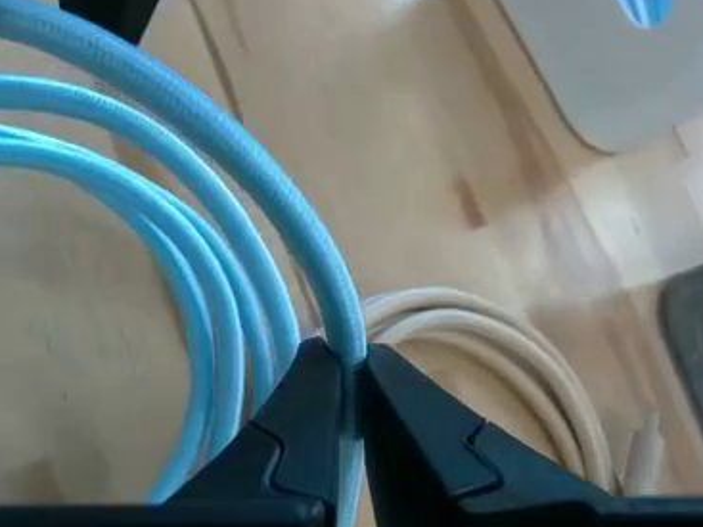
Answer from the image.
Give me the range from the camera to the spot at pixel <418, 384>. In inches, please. 3.6
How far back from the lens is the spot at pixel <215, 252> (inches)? 6.0
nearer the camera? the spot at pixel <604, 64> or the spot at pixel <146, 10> spot at pixel <146, 10>
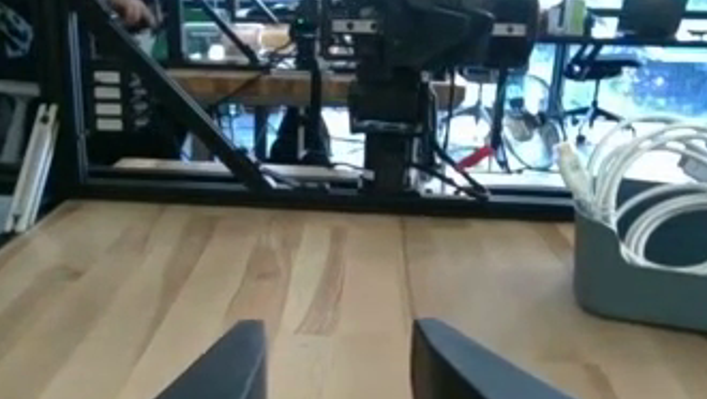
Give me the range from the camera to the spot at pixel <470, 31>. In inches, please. 23.1
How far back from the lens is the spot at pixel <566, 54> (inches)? 183.6
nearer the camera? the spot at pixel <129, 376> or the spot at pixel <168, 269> spot at pixel <129, 376>
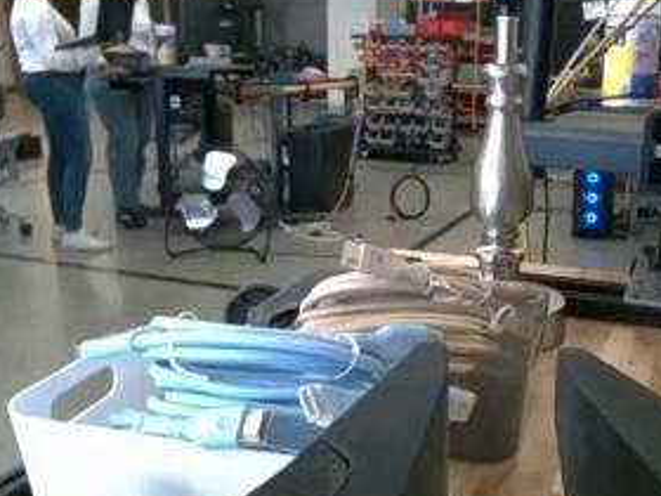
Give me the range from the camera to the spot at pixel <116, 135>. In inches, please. 161.4
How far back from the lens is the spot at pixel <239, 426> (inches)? 14.1
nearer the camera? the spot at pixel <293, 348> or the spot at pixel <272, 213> spot at pixel <293, 348>
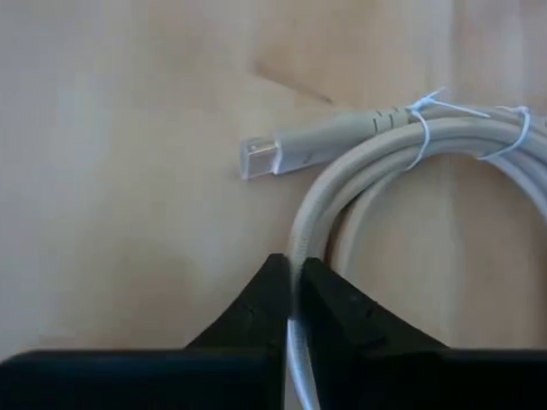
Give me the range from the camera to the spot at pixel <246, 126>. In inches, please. 4.8
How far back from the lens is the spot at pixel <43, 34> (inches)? 4.1
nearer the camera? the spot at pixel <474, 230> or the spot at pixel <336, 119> spot at pixel <336, 119>
